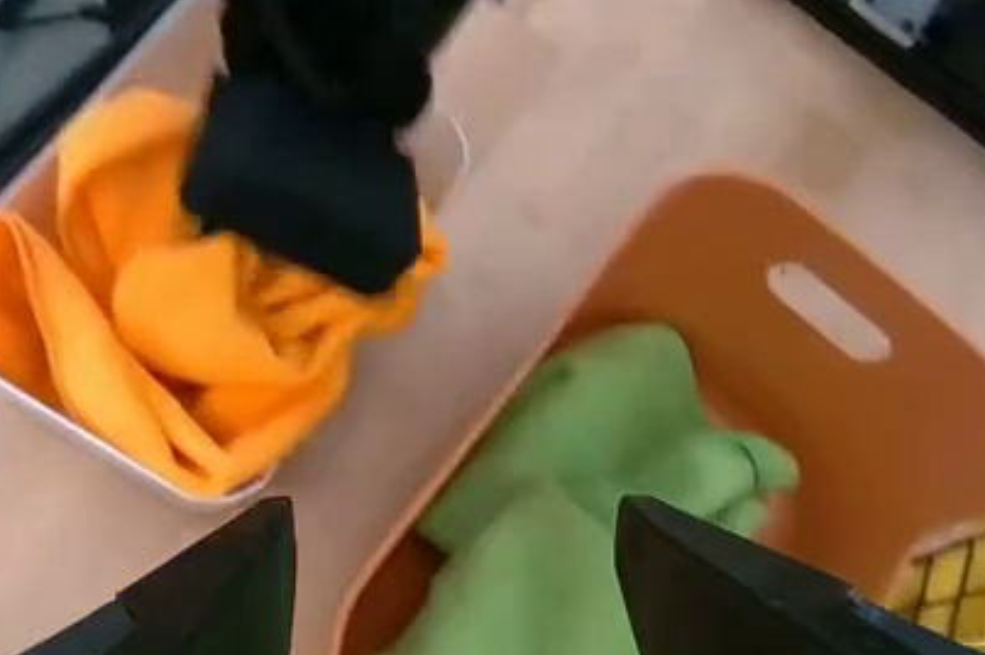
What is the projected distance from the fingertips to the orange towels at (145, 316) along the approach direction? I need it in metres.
About 0.170 metres.
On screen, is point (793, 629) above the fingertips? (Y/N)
N.
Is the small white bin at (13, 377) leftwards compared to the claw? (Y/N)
Y
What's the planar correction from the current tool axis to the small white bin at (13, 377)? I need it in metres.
Go 0.143 metres to the left and 0.029 metres down.
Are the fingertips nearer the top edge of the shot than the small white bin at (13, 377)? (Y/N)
N.
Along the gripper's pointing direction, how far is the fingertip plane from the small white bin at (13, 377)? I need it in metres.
0.172 metres along the approach axis.
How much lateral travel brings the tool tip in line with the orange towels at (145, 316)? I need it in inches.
It's 3.6 inches to the left.
